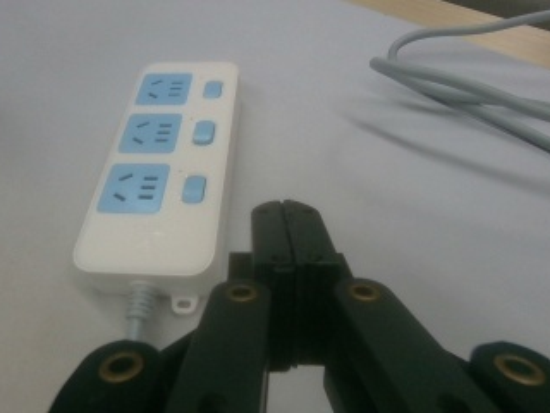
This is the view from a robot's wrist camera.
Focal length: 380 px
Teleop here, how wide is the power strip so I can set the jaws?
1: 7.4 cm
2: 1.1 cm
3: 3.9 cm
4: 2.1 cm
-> 1
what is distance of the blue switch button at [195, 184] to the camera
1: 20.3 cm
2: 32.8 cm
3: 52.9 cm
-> 1
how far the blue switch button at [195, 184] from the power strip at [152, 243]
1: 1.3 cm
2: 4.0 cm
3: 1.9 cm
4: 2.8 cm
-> 2
